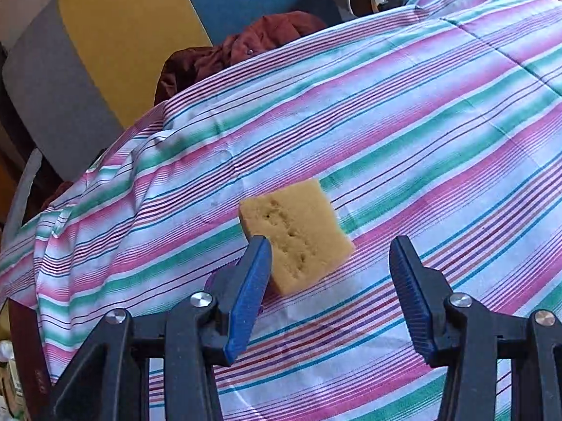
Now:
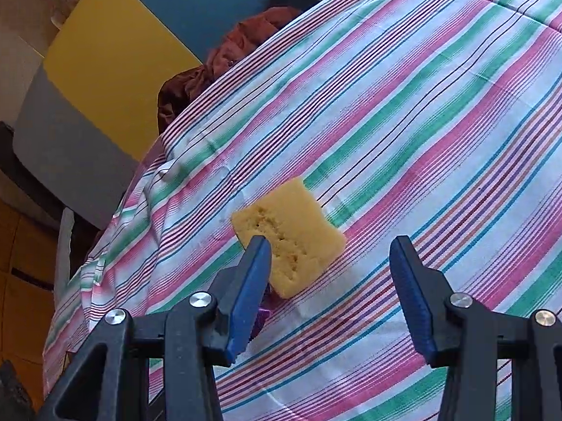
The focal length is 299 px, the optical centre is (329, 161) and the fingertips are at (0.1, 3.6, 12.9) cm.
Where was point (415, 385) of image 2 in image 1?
[397, 401]
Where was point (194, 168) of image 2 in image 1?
[193, 145]
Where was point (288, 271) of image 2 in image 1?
[294, 269]
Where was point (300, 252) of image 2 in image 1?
[309, 253]
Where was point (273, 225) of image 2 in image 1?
[285, 220]
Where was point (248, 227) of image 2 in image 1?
[258, 216]
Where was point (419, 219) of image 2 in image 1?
[424, 245]
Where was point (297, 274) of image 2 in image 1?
[302, 274]
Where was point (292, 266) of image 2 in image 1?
[298, 264]
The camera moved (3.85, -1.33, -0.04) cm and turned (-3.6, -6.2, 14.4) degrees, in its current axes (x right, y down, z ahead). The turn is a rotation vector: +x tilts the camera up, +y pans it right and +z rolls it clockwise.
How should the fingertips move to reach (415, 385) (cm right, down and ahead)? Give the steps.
Match in image 1: (397, 401)
Lens distortion: too large to triangulate
Estimated depth ≈ 13.6 cm
Right of the camera ≈ 5.1 cm
Down from the camera ≈ 13.3 cm
Offset = (right, down, depth) − fingertips = (5.1, 13.3, 13.6) − (0.1, 3.6, 12.9) = (5.0, 9.7, 0.7) cm
Between the fingers? no
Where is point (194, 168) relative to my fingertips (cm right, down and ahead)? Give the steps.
Match in image 1: (193, 145)
Lens distortion: small
Without the rotation = (193, 145) rotated by (3.6, 6.2, -14.4) degrees = (228, 156)
Shift in x = 228 − 194 = 34 px
Pixels from centre = 228 − 329 = -101 px
Depth = (focal length × move right − pixels from centre × move ahead) ÷ shift = (299 × 3.85 − (-101) × (-0.04)) ÷ 34 = (1151.15 − 4.04) ÷ 34 = 1147.11 ÷ 34 = 33.7 cm
Right of the camera ≈ -16.4 cm
Down from the camera ≈ 0.9 cm
Offset = (right, down, depth) − fingertips = (-16.4, 0.9, 33.7) − (0.1, 3.6, 12.9) = (-16.5, -2.7, 20.8) cm
Between the fingers? no
